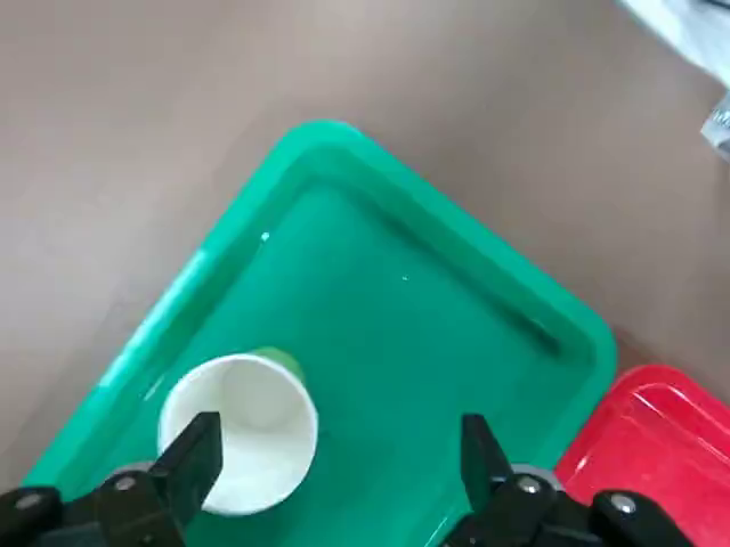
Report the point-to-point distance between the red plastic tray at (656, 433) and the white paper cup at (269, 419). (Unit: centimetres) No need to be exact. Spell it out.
Twenty-eight centimetres.
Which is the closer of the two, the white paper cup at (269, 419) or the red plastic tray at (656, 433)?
The white paper cup.
